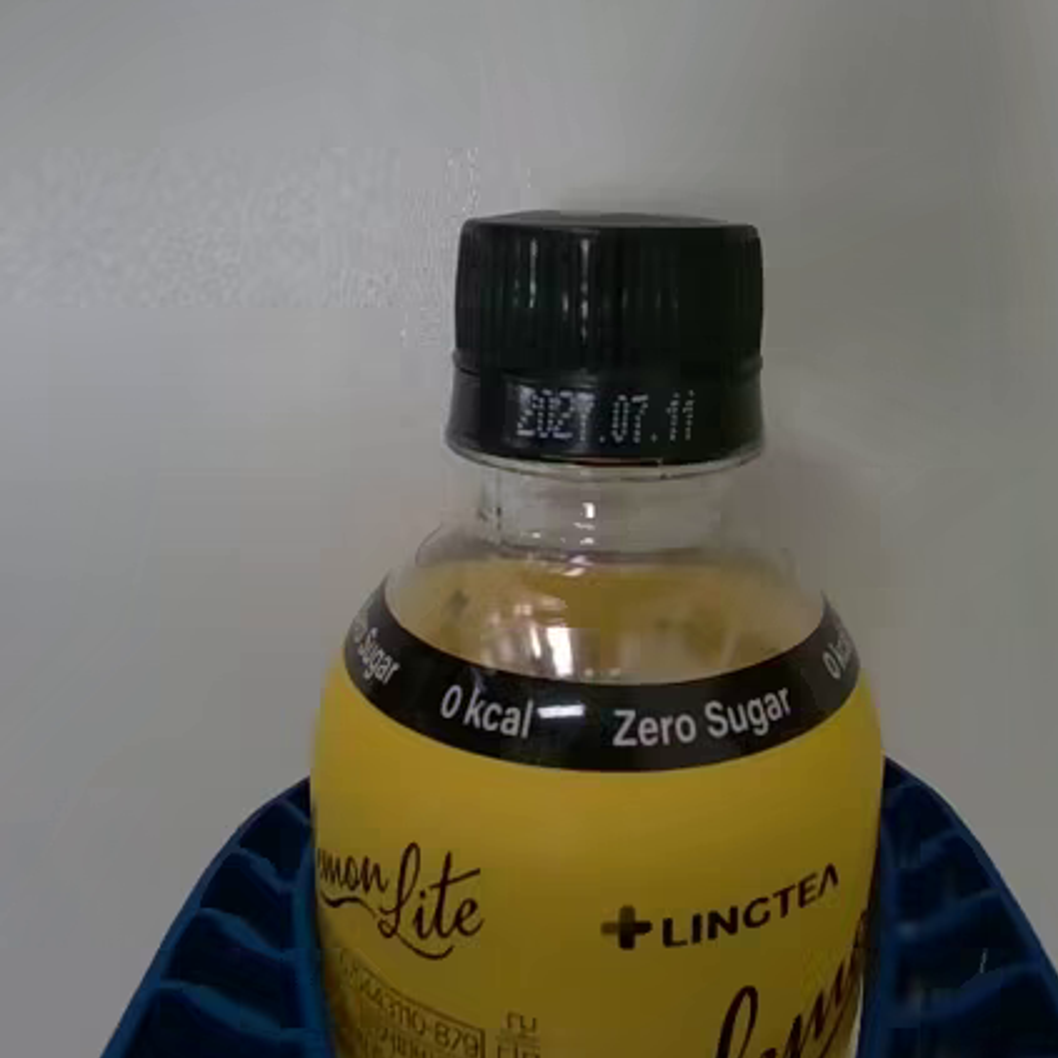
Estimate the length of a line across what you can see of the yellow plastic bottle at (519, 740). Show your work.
Actual span ≈ 6.2 cm
Opposite edges: (316, 740), (879, 740)
Apparent span = 879 - 316 = 563 px
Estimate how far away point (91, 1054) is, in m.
0.166
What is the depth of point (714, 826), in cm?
9.3
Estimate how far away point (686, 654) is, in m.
0.098
